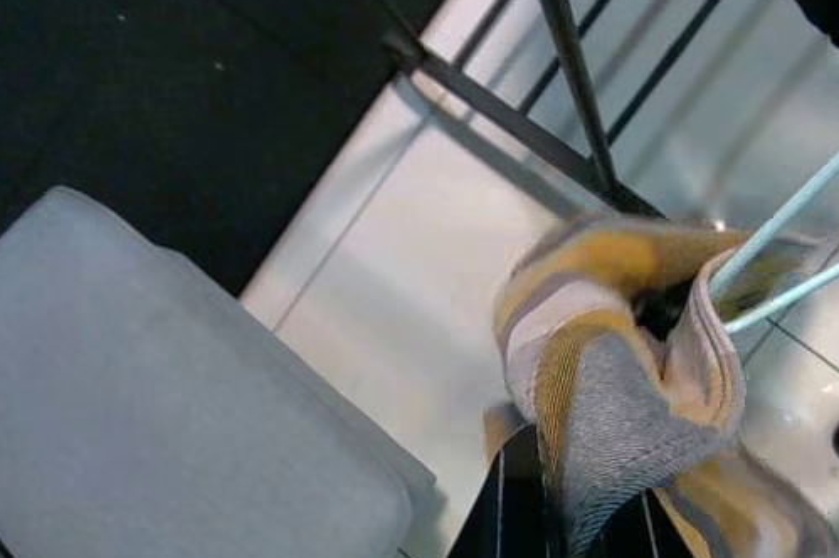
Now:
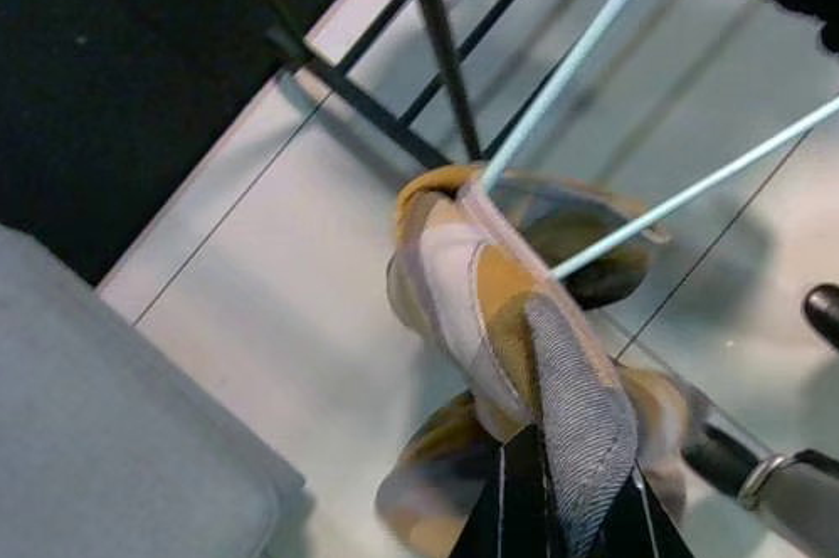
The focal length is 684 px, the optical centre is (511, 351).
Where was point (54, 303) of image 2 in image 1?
[201, 313]
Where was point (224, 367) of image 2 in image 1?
[357, 369]
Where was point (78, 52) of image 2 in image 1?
[216, 79]
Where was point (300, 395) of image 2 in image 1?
[429, 394]
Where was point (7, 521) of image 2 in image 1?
[169, 519]
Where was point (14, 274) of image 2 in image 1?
[166, 289]
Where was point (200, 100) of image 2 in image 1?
[325, 111]
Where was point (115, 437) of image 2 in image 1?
[257, 439]
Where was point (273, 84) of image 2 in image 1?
[391, 88]
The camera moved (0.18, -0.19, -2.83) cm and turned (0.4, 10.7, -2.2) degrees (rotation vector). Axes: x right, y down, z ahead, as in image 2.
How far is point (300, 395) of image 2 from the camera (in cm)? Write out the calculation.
Same point in image 1: (429, 394)
Lens distortion: small
Without the rotation = (429, 394) rotated by (-0.4, -10.7, 2.2) degrees = (293, 395)
Disparity in x = 293 - 300 = -7 px, too small to triangulate
Depth by eye ~ 92.2 cm
